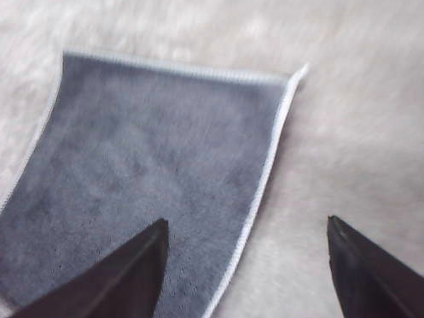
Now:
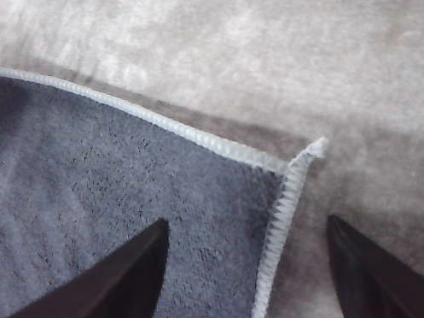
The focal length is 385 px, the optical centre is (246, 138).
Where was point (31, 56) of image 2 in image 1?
[90, 47]
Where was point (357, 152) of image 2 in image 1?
[320, 77]
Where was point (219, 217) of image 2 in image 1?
[244, 118]
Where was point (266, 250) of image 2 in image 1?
[273, 127]
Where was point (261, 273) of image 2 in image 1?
[270, 139]
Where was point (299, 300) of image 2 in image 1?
[291, 147]
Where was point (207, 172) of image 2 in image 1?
[236, 98]
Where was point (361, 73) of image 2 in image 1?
[322, 43]
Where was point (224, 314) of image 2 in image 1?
[248, 164]
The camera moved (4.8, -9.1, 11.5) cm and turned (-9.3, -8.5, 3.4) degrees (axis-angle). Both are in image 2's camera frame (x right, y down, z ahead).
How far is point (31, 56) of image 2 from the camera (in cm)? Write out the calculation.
In image 1: (90, 47)
Lens distortion: small
With the camera's turn undone = (90, 47) rotated by (9.3, 8.5, -3.4) degrees = (140, -8)
Disparity in x = 140 - 31 = 109 px
Pixels from centre = 140 - 246 = -106 px
Depth = (focal length × move right - pixels from centre × move ahead) / disparity = (385 × 4.8 - (-106) × 11.5) / 109 = (1848 - (-1219)) / 109 = 3067 / 109 = 28.1 cm
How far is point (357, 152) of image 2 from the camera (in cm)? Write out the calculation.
In image 1: (320, 77)
Lens distortion: small
With the camera's turn undone = (320, 77) rotated by (9.3, 8.5, -3.4) degrees = (380, 0)
Disparity in y = 0 - 152 = -152 px
Pixels from centre = 0 - 138 = -138 px
Depth = (focal length × move down - pixels from centre × move ahead) / disparity = (385 × (-9.1) - (-138) × 11.5) / (-152) = (-3503.5 - (-1587)) / (-152) = -1916.5 / (-152) = 12.6 cm
